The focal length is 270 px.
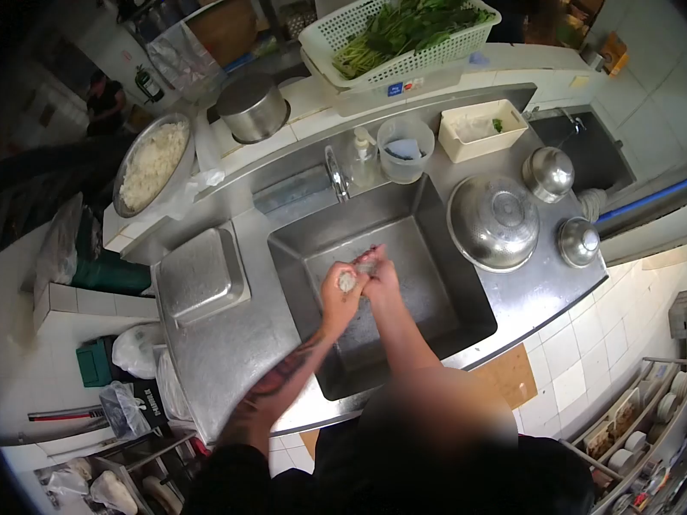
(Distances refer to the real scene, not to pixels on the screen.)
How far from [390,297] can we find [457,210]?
31.2 centimetres

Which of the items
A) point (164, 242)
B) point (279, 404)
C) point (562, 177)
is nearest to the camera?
point (279, 404)

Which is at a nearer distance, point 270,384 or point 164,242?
point 270,384

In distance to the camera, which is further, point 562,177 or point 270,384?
point 562,177

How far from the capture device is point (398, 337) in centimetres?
45.6

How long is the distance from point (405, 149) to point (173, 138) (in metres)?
0.58

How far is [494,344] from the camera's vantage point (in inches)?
22.90

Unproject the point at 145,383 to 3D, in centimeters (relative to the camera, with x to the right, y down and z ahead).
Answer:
(-113.9, 69.6, 106.2)

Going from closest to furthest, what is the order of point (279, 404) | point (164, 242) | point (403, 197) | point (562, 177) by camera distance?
point (279, 404) < point (562, 177) < point (164, 242) < point (403, 197)

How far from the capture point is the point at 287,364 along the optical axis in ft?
1.48

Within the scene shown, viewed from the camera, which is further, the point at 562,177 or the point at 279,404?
the point at 562,177

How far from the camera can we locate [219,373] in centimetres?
66.9

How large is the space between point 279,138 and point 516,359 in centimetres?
155.4

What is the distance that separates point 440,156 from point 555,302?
551 millimetres

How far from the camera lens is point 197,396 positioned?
657 mm

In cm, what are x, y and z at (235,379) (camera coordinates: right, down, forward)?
(-31.6, 34.3, 65.7)

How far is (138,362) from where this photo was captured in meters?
1.02

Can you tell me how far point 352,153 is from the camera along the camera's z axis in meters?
0.60

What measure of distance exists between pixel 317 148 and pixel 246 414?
600 millimetres

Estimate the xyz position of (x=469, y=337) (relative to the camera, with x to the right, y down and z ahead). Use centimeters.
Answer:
(45.9, 29.2, 86.1)

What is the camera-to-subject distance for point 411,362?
1.443ft

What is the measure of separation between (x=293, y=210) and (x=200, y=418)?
716 mm

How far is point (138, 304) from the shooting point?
1.21m
